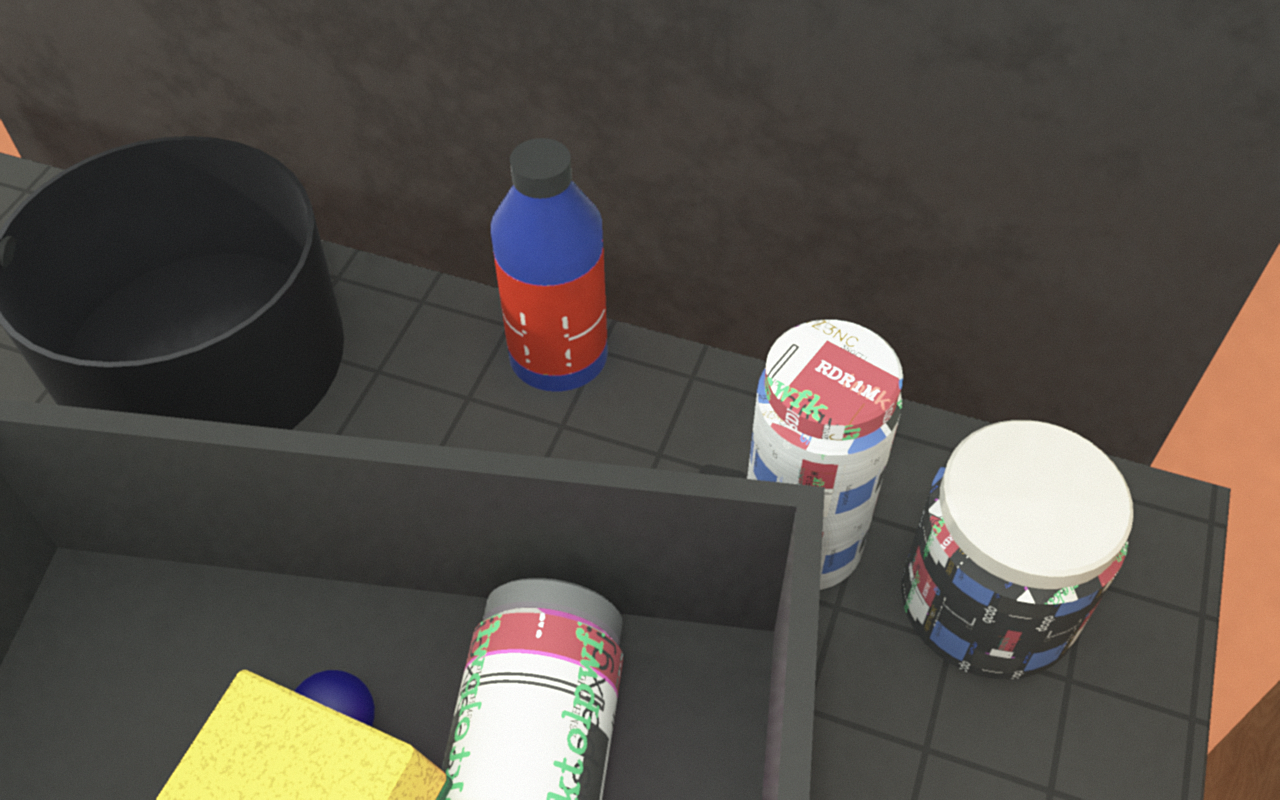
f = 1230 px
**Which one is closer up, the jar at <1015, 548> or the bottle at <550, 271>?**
The jar.

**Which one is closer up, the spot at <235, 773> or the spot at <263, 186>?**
The spot at <235, 773>.

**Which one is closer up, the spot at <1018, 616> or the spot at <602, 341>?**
The spot at <1018, 616>.

